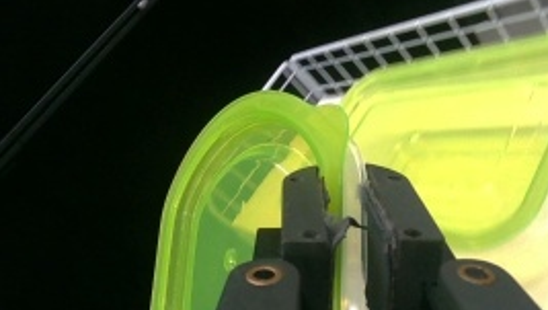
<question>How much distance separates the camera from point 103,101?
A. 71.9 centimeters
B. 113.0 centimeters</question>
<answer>B</answer>
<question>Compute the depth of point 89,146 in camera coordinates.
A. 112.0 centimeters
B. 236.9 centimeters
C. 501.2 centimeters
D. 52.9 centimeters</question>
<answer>A</answer>
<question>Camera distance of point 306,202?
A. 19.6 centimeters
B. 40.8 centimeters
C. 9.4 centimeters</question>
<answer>C</answer>
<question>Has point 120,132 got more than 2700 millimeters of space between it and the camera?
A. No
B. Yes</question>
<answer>A</answer>
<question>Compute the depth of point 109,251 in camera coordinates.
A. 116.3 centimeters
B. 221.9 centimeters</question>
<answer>A</answer>
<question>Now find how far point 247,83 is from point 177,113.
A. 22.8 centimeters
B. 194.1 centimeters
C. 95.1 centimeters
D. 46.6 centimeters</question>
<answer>A</answer>
